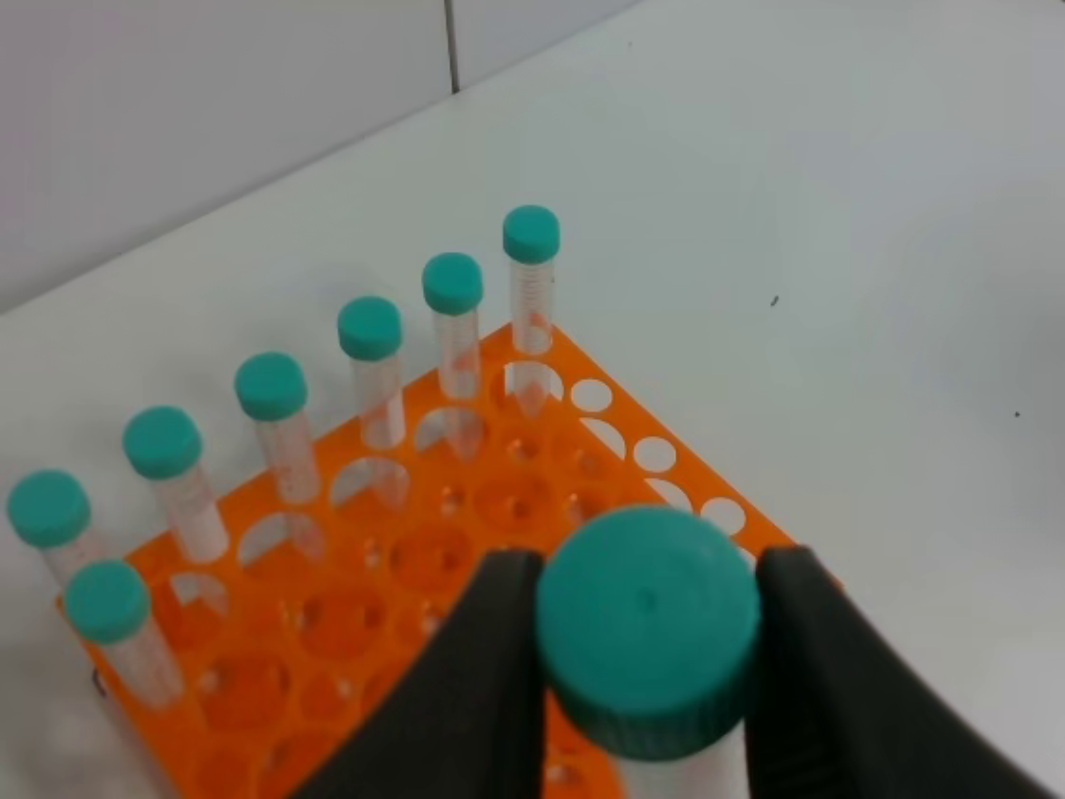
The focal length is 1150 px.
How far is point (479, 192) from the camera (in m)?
0.550
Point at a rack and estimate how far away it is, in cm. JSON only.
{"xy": [428, 560], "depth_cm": 40.0}
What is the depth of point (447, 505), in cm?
41.6
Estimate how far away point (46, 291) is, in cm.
49.3
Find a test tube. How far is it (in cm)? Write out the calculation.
Position in the image: (650, 631)
Opposite edges: (536, 633), (760, 633)
Span in the image = 760 - 536 = 224 px
Real span ≈ 1.9 cm
Depth = focal length * real span / span in the image = 1150 * 1.9 / 224 = 9.8 cm
